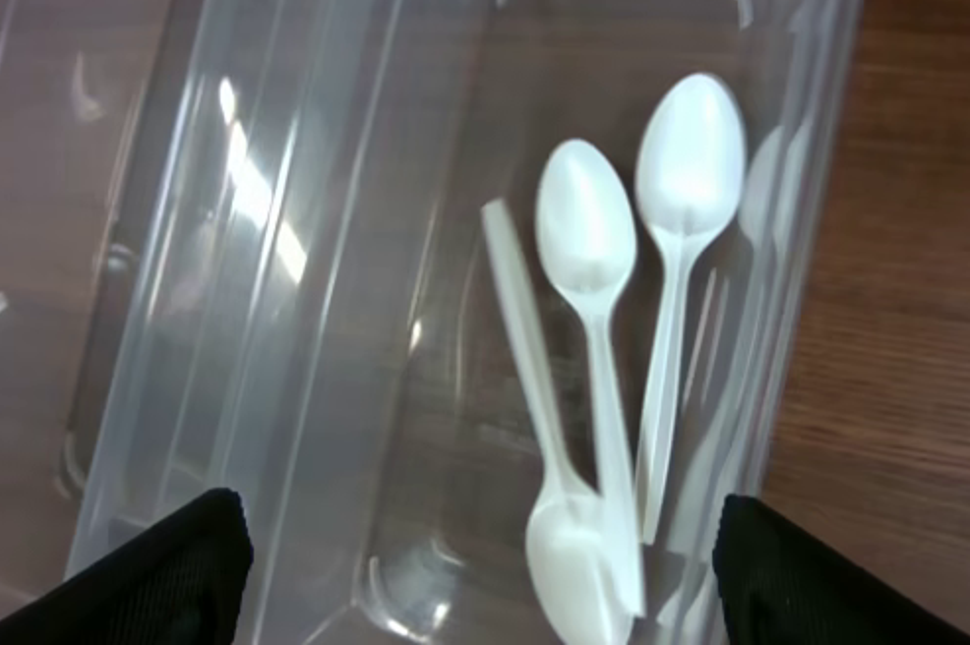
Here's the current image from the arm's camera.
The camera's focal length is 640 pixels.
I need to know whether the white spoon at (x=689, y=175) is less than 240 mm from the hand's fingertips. yes
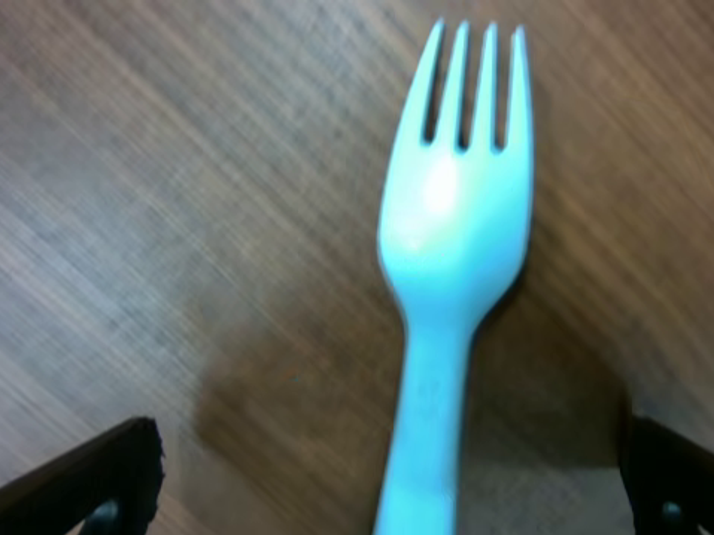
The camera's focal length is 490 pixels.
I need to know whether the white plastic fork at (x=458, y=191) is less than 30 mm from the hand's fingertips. no
